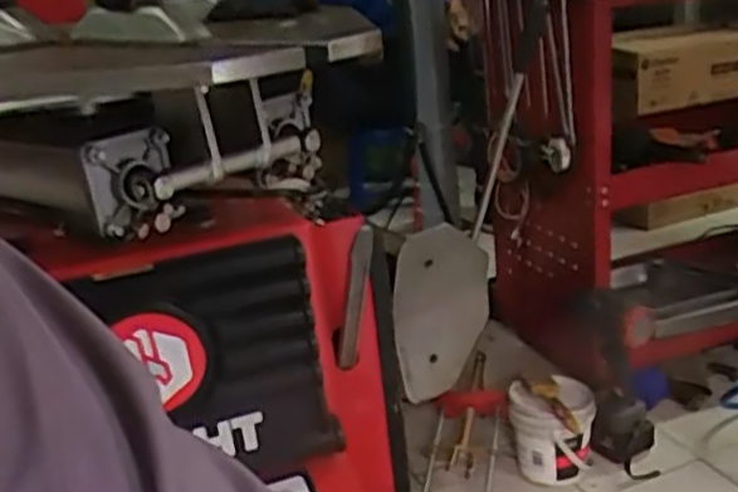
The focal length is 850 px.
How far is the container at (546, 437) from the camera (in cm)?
128.5
